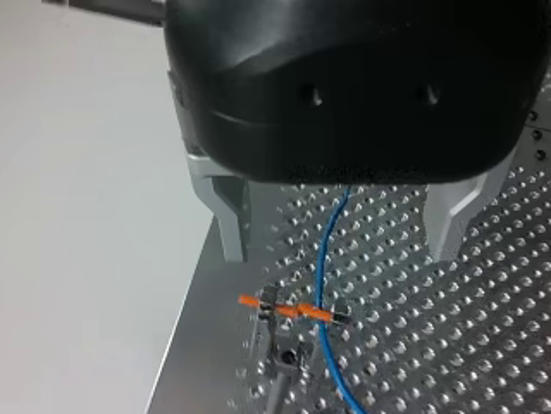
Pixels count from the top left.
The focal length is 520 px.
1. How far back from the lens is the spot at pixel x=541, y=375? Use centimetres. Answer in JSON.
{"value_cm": 35.7}
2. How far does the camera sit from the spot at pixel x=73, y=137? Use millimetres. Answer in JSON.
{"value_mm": 467}
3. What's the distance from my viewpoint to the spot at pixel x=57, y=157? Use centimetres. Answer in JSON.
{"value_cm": 44.9}
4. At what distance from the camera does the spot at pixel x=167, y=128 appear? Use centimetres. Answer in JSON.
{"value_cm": 48.4}
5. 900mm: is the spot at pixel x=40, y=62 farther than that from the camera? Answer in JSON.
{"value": false}
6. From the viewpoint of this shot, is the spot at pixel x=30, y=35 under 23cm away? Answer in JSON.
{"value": false}
